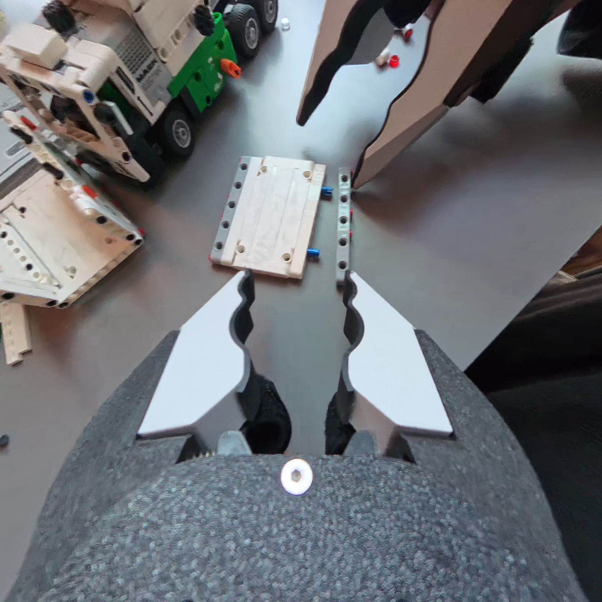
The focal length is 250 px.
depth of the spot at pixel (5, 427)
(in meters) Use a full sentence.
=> The distance from the camera to the spot at pixel (5, 427) is 0.164 meters.
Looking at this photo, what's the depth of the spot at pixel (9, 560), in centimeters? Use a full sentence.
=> The spot at pixel (9, 560) appears at a camera distance of 14.5 centimeters.
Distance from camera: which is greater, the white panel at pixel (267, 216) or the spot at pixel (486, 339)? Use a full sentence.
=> Out of the white panel at pixel (267, 216) and the spot at pixel (486, 339), the one further from the camera is the white panel at pixel (267, 216).
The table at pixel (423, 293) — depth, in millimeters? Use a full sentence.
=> The distance from the camera to the table at pixel (423, 293) is 159 millimeters.
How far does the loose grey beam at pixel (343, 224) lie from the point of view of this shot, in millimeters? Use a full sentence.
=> The range from the camera to the loose grey beam at pixel (343, 224) is 172 millimeters.
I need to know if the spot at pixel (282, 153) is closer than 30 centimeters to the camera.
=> Yes.
